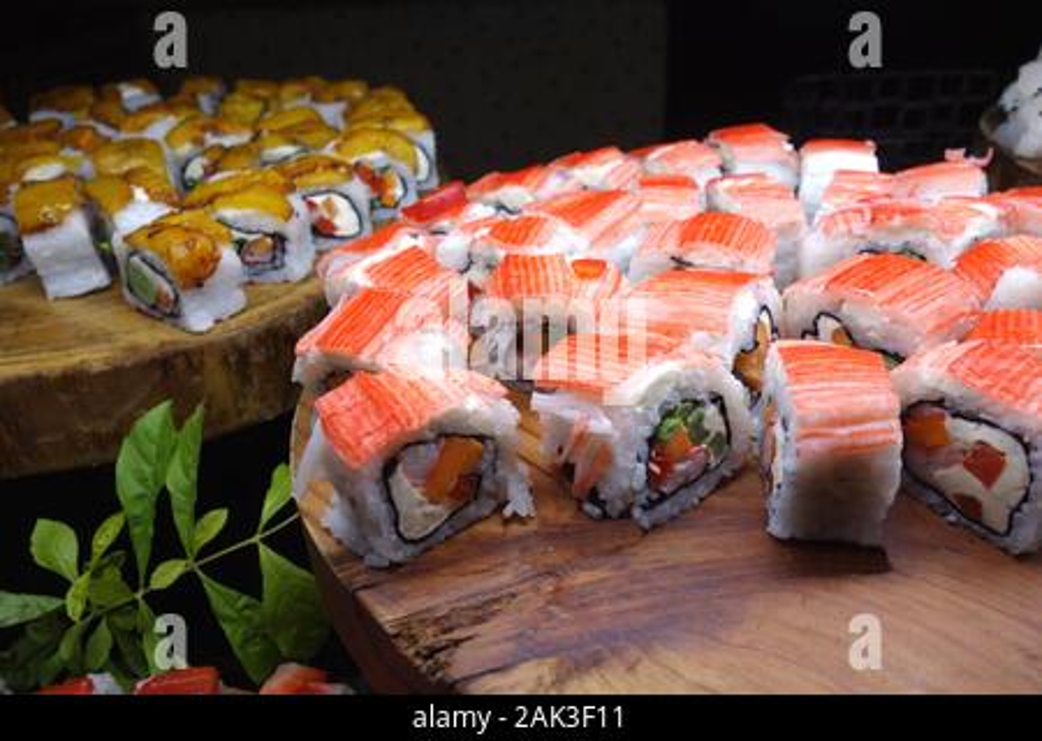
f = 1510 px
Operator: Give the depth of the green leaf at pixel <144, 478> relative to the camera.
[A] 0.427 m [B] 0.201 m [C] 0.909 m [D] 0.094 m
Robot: A
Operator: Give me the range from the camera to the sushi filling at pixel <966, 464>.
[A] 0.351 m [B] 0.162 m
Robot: A
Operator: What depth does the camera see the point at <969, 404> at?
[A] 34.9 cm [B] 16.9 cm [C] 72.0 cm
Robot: A
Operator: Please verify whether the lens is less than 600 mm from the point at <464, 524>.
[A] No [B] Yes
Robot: B
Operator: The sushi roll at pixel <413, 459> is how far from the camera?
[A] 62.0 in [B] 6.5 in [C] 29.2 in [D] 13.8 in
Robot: D
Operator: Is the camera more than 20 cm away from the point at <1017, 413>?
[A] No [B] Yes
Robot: B
